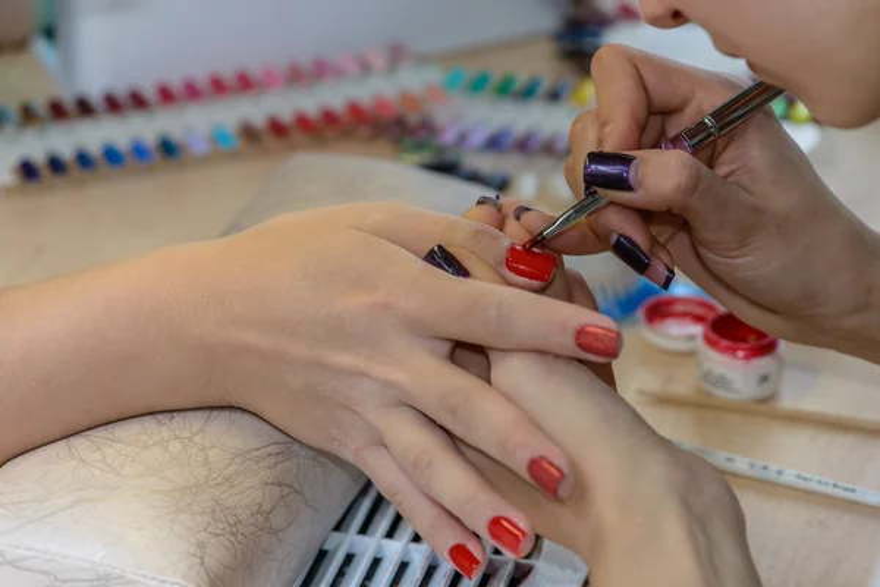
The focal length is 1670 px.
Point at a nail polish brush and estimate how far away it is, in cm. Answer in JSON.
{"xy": [681, 144], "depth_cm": 63.6}
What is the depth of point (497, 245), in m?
0.605
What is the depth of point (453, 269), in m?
0.600
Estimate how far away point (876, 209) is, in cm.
85.5
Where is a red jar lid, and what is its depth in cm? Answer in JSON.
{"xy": [676, 320], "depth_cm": 77.2}
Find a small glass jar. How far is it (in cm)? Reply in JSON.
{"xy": [738, 360], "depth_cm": 70.8}
